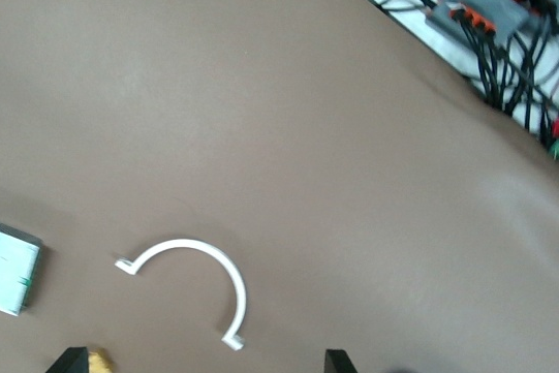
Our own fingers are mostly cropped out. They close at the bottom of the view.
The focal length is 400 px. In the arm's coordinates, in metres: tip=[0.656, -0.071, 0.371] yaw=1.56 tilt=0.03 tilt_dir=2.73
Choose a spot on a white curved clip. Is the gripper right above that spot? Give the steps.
White curved clip: pixel (234, 341)
Spot straight below the gripper: (221, 248)
Offset right in the picture: about 0.013 m
Offset up in the picture: about -0.122 m
Picture right, in the arm's axes = (cos(yaw), sin(yaw)) = (cos(1.56), sin(1.56)) = (0.011, 1.000)
Picture up, in the arm's axes = (-sin(yaw), cos(yaw)) = (-1.000, 0.011)
Move = offset right * picture right + offset up * picture up = 0.013 * (0.011, 1.000) + (-0.122) * (-1.000, 0.011) = (0.122, 0.012) m
Goal = tip + move = (0.656, -0.071) + (0.122, 0.012) = (0.778, -0.059) m
Distance to move = sqrt(0.122^2 + 0.012^2) = 0.123 m
Lined up (within 0.02 m)? 0.123 >= 0.02, so no
